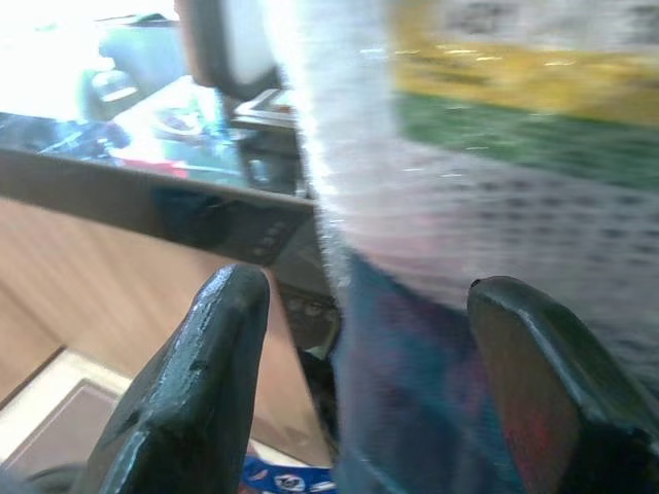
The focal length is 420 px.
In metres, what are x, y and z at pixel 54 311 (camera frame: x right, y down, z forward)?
(-0.616, 0.146, 0.930)

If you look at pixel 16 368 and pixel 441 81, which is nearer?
pixel 441 81

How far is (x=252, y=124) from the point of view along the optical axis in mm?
426

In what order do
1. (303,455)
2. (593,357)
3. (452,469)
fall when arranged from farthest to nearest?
(303,455), (452,469), (593,357)

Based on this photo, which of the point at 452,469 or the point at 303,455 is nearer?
the point at 452,469

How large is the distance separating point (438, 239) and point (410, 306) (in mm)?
50

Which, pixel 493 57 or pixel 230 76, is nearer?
pixel 493 57

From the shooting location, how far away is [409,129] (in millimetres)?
110

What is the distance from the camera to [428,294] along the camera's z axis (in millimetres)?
161

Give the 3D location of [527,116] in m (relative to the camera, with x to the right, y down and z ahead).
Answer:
(0.041, -0.027, 0.088)

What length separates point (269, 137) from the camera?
419mm

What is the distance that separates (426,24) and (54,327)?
1176mm

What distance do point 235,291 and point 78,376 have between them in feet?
3.720

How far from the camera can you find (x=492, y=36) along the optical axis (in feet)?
0.265

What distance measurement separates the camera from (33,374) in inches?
40.22

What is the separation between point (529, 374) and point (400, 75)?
70 millimetres

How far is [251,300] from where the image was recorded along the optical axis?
83mm

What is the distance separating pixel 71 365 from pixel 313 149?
112.0 cm

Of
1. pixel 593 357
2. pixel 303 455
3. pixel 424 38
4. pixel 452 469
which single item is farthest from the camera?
pixel 303 455

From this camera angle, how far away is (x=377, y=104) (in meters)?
0.111

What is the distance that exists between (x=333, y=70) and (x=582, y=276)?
8.7 cm

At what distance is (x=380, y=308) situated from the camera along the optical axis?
0.199 m

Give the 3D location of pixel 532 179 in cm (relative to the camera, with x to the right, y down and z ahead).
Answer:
(4.8, -1.6, 10.0)
